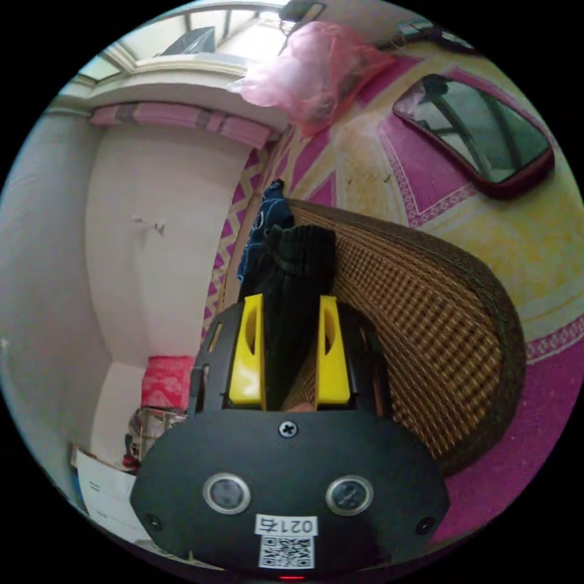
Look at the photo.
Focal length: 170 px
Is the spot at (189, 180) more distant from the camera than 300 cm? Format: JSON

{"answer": false}

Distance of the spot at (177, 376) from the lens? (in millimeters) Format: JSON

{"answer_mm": 2753}

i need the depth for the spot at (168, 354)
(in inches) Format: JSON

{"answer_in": 117.3}

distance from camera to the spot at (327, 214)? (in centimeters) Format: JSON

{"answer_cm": 29.6}

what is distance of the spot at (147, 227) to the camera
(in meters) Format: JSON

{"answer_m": 1.741}

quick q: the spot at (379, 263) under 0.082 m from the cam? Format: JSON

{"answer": false}

